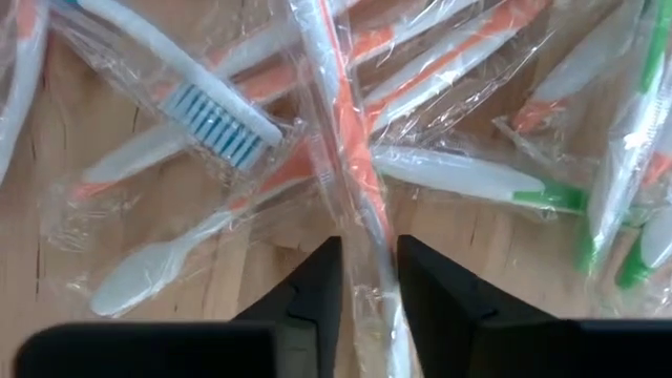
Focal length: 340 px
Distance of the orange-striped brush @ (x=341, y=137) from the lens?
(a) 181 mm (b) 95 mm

(b)

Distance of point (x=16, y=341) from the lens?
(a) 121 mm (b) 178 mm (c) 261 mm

(a)

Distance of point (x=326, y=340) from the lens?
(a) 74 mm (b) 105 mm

(a)

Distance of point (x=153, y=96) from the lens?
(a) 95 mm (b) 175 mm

(a)

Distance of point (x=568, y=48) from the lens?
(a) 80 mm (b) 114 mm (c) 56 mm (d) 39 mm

(b)

